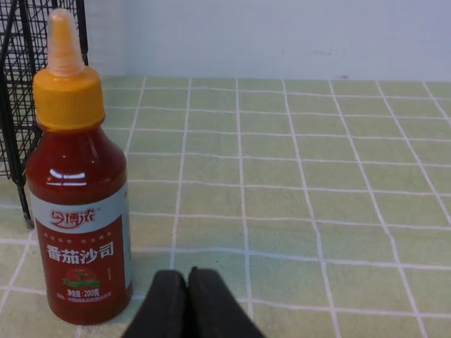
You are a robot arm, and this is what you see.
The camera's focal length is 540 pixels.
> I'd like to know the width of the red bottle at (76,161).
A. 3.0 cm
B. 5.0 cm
B.
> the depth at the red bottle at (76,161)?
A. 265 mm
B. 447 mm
A.
